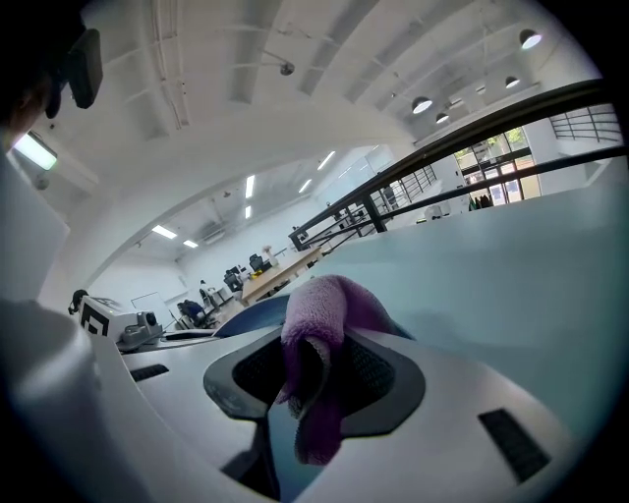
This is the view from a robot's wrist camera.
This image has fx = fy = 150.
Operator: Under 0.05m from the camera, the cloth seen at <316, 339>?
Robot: No.
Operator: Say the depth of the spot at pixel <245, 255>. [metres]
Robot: 5.47
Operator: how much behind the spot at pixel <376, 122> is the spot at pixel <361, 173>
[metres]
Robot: 1.63
